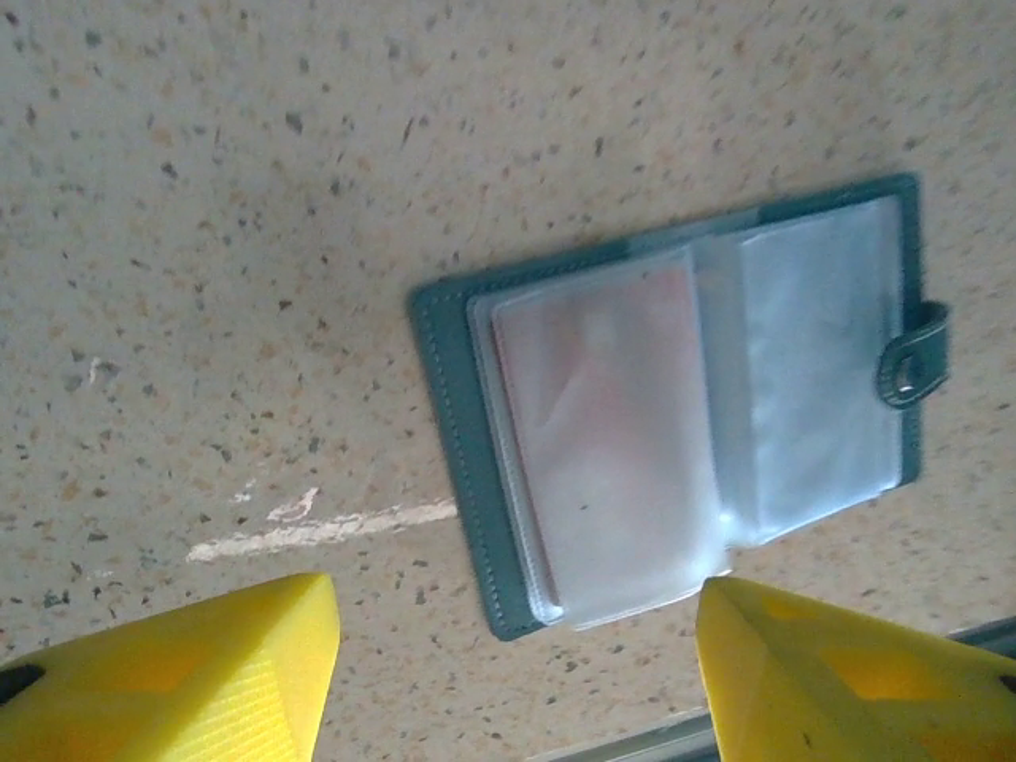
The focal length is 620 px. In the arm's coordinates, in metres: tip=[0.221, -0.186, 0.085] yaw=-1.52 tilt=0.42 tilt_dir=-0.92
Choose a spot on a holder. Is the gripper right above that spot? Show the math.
Holder: pixel (483, 477)
Going straight down, the gripper lands at: (418, 448)
Offset right in the picture ~ 0.017 m
Offset up in the picture ~ -0.010 m
Picture right, in the arm's axes = (cos(yaw), sin(yaw)) = (cos(-1.52), sin(-1.52)) = (0.051, -0.999)
Picture up, in the arm's axes = (-sin(yaw), cos(yaw)) = (0.999, 0.051)
Move = offset right * picture right + offset up * picture up = 0.017 * (0.051, -0.999) + (-0.010) * (0.999, 0.051) = (-0.009, -0.017) m
Goal = tip + move = (0.221, -0.186) + (-0.009, -0.017) = (0.212, -0.203) m
Length of the move = sqrt((-0.009)**2 + (-0.017)**2) = 0.019 m
Lined up (within 0.02 m)? 0.019 < 0.02, so yes
